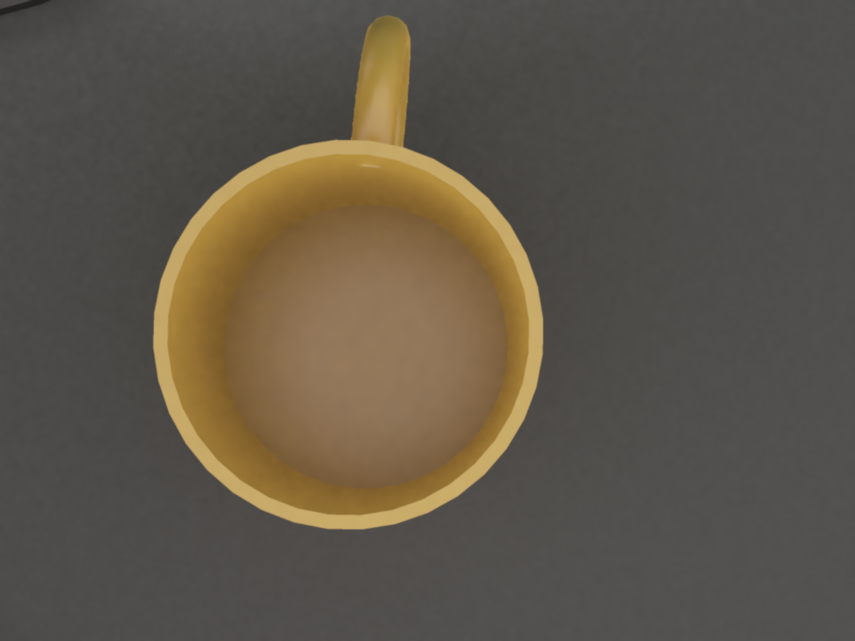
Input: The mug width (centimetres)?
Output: 8.2
